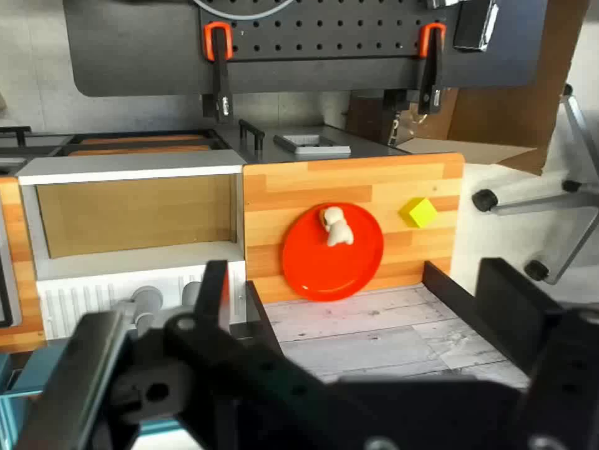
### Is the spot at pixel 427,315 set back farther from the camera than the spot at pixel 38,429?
Yes

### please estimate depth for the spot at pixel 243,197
Around 76.3cm

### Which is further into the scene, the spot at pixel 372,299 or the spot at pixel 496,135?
The spot at pixel 496,135

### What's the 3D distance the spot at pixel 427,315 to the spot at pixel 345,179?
Around 27.7cm

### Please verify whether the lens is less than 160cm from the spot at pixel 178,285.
Yes

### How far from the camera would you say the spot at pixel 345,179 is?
Around 80.1cm

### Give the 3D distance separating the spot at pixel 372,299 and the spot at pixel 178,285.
Around 35.4cm

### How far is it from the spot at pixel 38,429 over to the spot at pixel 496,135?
Around 136.2cm

